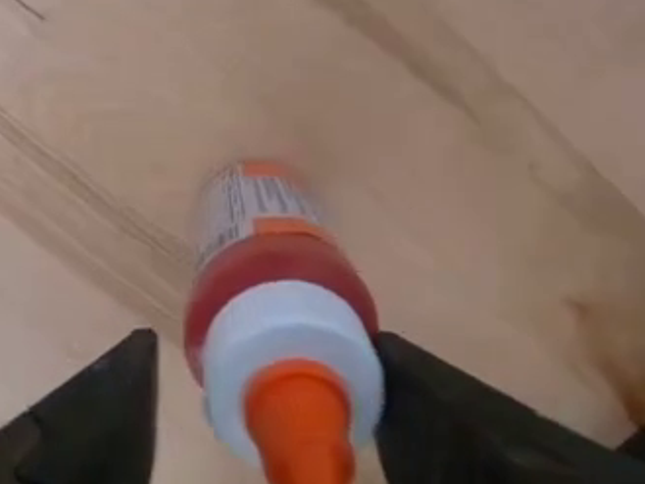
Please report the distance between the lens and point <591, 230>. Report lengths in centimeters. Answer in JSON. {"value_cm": 20.3}
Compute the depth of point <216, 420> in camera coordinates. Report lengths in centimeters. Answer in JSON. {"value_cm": 9.7}
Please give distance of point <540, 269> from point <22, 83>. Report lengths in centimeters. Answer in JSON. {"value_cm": 16.0}
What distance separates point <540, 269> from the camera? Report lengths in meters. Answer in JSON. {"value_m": 0.205}
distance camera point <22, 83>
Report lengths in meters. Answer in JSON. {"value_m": 0.162}
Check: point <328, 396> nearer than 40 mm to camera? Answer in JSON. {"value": false}
